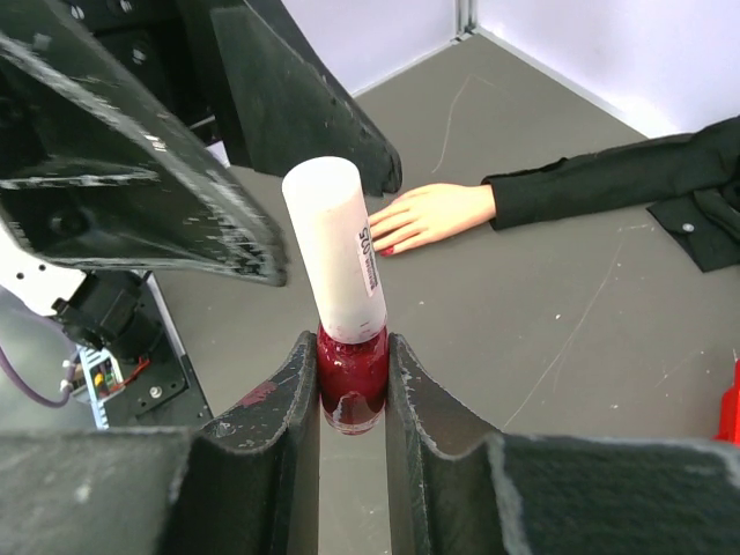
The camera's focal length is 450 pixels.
### the small polish bottle or the black sleeve nearer to camera
Format: JSON
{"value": "small polish bottle"}

### I need the width of the small polish bottle. In millimetres, please. Format: JSON
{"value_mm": 16}

